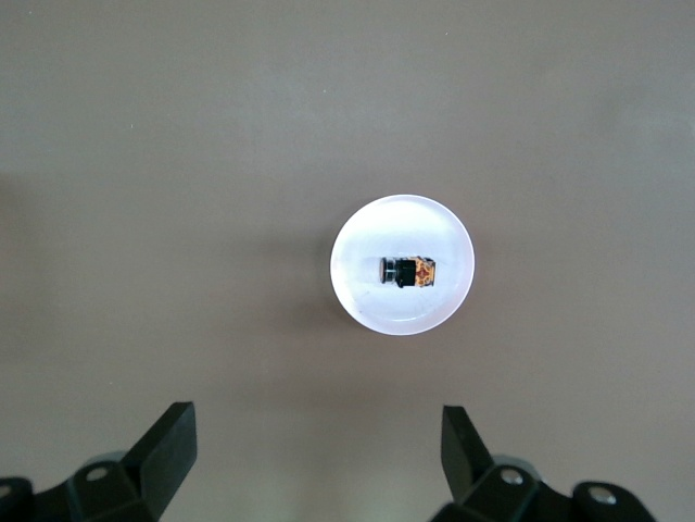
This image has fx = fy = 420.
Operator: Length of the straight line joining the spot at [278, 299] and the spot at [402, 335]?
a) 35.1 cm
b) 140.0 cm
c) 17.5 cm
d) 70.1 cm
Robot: c) 17.5 cm
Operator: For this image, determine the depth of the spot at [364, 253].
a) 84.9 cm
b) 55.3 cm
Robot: b) 55.3 cm
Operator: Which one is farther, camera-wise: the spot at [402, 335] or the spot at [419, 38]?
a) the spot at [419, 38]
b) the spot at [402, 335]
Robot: b) the spot at [402, 335]
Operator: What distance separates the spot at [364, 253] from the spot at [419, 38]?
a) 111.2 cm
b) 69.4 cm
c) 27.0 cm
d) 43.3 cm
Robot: c) 27.0 cm
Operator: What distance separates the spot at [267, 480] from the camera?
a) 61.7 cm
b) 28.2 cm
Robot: a) 61.7 cm
